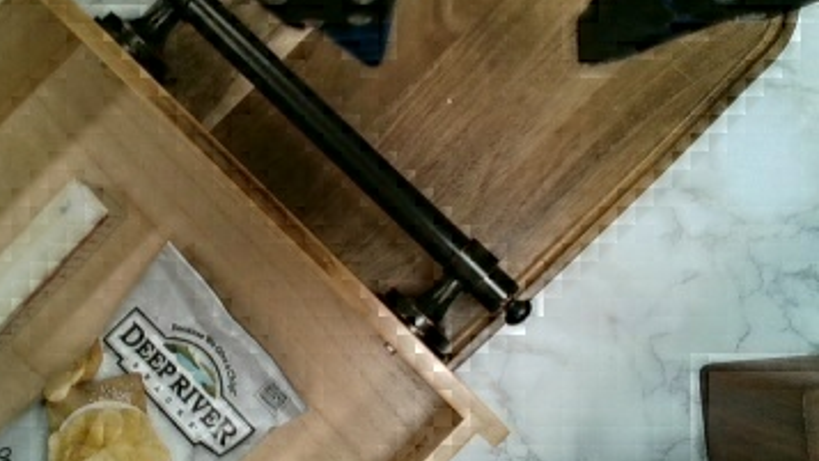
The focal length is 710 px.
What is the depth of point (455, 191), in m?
0.456
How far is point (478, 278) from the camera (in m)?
0.378
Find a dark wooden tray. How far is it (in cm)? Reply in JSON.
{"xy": [489, 115], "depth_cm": 45.8}
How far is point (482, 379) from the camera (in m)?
0.459
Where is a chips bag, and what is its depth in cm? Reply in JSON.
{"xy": [157, 391], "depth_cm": 41.1}
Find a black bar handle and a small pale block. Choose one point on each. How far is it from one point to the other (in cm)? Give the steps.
Black bar handle: pixel (340, 141), depth ~ 39.1 cm
Small pale block: pixel (24, 267), depth ~ 42.4 cm
Difference in the image plane ~ 20.2 cm
Depth difference = 42.4 - 39.1 = 3.3 cm
Total distance = sqrt(difference in the image plane**2 + depth difference**2) = sqrt(20.2**2 + 3.3**2) = 20.5 cm
